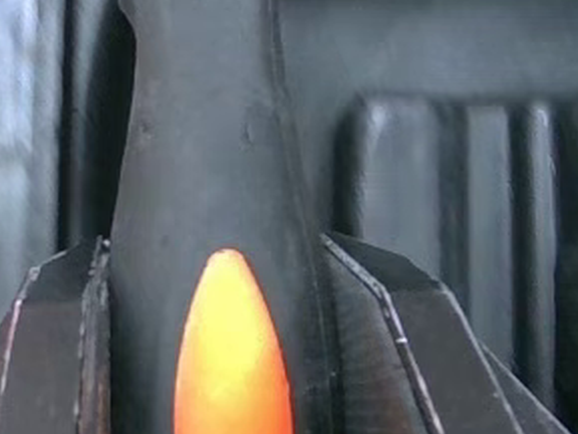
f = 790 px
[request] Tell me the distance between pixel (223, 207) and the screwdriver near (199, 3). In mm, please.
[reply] 25 millimeters
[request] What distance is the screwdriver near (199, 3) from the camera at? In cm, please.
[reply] 8.7 centimeters
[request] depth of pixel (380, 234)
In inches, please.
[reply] 4.8 inches
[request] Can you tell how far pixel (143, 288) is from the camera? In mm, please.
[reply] 76 millimeters
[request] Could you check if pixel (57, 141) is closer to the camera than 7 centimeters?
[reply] No
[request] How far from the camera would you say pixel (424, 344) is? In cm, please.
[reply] 7.0 centimeters
